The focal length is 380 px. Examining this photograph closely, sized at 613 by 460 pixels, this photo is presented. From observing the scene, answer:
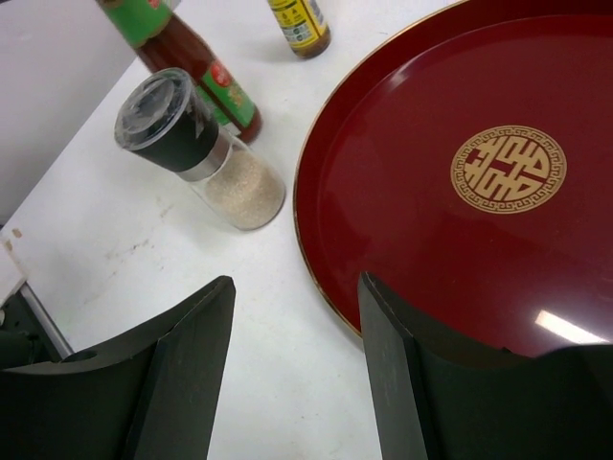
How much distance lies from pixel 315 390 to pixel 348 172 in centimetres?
16.9

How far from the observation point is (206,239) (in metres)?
0.353

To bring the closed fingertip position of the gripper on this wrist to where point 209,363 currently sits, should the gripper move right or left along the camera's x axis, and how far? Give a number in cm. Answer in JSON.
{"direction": "left", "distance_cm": 2.4}

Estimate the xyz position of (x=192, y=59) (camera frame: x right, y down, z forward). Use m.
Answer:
(-0.090, -0.135, 0.291)

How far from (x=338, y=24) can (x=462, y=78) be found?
0.548 feet

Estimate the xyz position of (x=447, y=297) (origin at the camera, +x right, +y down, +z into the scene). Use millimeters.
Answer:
(88, 41, 237)

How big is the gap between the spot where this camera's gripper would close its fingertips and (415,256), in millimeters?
133

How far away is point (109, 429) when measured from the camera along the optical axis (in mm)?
60

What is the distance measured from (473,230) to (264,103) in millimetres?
254

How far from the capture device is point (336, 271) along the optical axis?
27.7cm

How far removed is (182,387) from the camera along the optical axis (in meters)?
0.089

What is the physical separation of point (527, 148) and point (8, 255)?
0.598 meters

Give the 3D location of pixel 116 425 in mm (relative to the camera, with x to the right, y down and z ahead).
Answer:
(-31, 31, 60)

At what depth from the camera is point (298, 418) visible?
9.82 inches

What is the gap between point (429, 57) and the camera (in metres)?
0.322

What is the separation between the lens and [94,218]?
44.5 centimetres

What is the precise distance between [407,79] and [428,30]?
0.139ft

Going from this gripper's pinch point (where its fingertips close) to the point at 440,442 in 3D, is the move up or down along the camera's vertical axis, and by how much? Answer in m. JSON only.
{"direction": "down", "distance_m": 0.018}

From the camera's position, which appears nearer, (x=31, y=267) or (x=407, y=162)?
(x=407, y=162)

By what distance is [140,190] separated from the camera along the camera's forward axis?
42.9 cm

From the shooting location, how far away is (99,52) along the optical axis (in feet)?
1.949

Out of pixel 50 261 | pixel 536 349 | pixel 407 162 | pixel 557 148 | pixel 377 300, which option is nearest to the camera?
pixel 377 300

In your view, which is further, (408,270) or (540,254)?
(408,270)

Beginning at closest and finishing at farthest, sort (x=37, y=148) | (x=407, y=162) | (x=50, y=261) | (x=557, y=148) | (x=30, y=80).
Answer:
(x=557, y=148), (x=407, y=162), (x=50, y=261), (x=30, y=80), (x=37, y=148)

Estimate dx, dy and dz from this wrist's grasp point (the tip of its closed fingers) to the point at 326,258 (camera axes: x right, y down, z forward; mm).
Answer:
(18, -1, 135)

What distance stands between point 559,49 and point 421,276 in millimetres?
199
